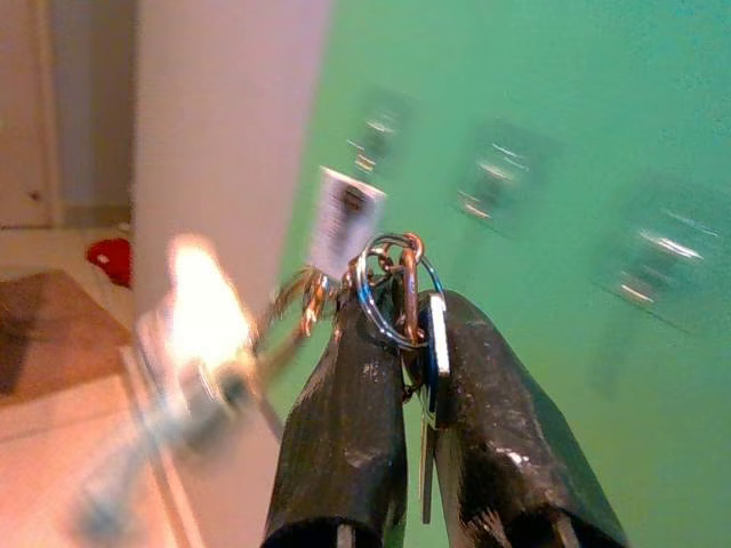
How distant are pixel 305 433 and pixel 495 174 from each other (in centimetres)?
20.9

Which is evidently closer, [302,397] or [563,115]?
[302,397]

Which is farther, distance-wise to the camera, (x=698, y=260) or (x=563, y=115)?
(x=563, y=115)

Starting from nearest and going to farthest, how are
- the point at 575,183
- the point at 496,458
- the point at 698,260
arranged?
1. the point at 496,458
2. the point at 698,260
3. the point at 575,183

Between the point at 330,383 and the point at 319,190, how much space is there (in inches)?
13.35

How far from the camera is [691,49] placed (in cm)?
16.8

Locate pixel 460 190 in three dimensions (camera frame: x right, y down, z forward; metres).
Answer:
(0.054, -0.046, 0.262)

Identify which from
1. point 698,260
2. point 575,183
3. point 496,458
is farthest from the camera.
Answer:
point 575,183

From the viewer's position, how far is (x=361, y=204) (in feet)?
1.11

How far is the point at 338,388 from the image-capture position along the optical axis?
0.215ft

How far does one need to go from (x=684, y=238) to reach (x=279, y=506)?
0.18m

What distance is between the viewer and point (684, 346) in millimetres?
173

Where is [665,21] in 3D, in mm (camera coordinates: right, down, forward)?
(113, -94, 174)

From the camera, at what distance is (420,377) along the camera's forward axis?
0.08 m

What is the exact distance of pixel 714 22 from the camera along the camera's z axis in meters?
0.16

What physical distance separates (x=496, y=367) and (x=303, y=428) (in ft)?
0.10

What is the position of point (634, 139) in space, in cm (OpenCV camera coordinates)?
(10.8, -5.2, 18.4)

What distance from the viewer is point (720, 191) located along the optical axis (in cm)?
16.1

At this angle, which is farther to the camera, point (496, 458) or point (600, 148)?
point (600, 148)

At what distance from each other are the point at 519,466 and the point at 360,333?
31 millimetres

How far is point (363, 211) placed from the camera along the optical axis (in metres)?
0.34

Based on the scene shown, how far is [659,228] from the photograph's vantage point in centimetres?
17.8
